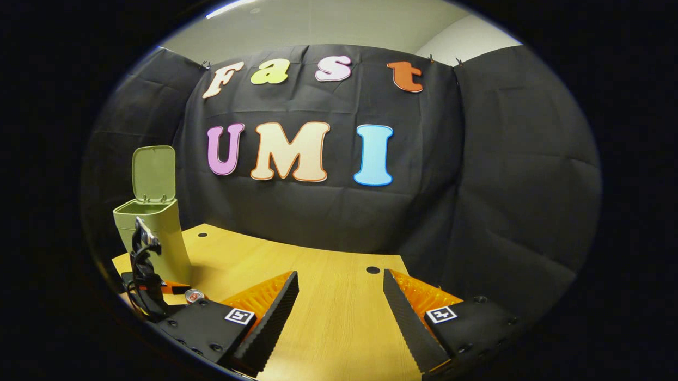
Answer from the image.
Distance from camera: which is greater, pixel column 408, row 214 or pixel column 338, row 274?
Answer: Pixel column 408, row 214.
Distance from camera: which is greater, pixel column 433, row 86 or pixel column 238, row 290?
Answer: Pixel column 433, row 86.
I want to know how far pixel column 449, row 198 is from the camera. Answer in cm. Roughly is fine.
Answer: Approx. 72 centimeters.
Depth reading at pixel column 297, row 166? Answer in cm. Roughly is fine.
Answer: Approx. 76 centimeters.
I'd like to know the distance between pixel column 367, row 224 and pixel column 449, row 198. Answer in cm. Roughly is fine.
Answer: Approx. 41 centimeters.
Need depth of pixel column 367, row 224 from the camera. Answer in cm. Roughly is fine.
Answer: Approx. 74 centimeters.
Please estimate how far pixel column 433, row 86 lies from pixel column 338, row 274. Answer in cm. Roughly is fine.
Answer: Approx. 106 centimeters.
